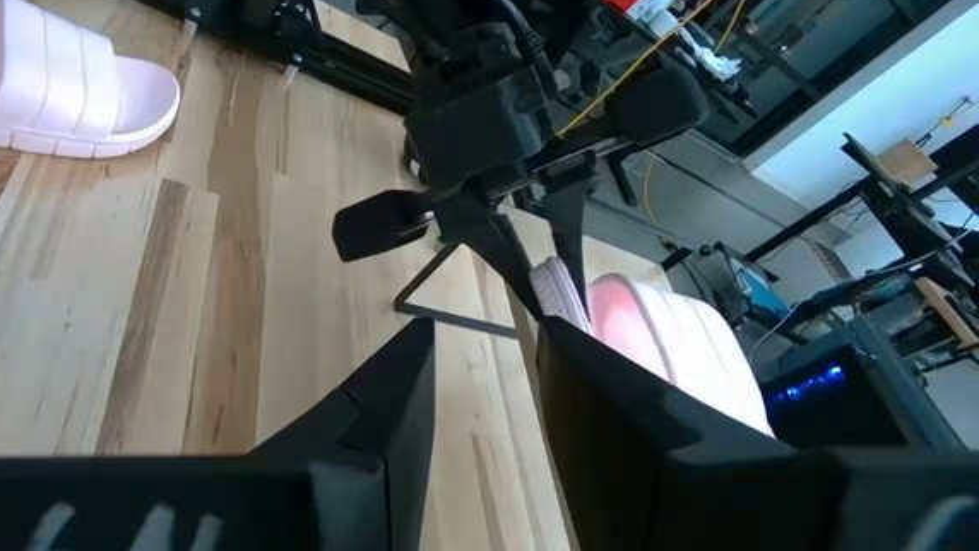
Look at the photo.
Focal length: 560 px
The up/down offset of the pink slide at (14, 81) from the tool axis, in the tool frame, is 3 cm up.
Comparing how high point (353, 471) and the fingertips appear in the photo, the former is lower.
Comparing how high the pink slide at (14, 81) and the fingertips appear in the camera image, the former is higher.
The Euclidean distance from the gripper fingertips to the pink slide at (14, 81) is 38 cm.
